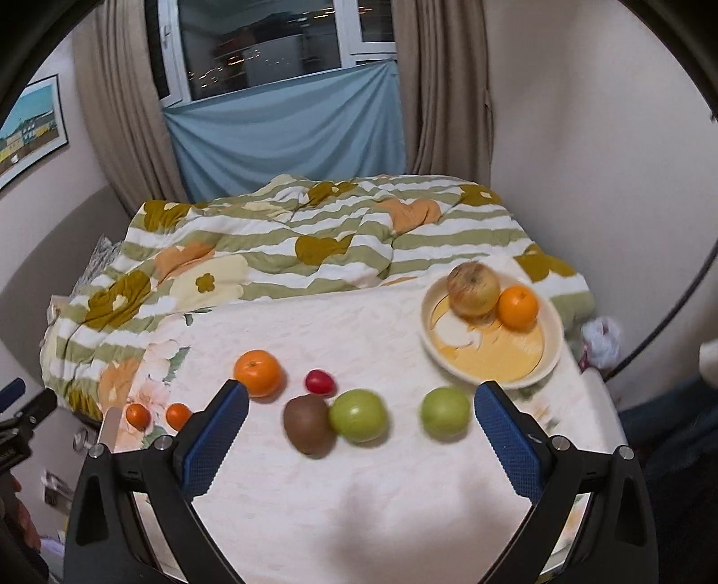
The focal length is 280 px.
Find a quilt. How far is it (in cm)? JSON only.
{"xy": [269, 252], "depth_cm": 80.7}
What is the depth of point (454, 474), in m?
0.22
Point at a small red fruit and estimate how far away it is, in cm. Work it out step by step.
Position in the image: (320, 382)
Edge pixels: (304, 378), (337, 387)
Apparent size = sqrt((337 - 304)^2 + (387 - 378)^2) = 34 px
Physical size: about 3.7 cm
Depth = focal length * physical size / apparent size = 280 * 3.7 / 34 = 30.5 cm
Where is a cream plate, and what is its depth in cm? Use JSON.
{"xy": [550, 360], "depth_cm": 26.5}
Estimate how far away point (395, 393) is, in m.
0.30
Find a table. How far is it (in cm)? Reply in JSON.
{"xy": [359, 494], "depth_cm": 22.2}
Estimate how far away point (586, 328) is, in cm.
61.3
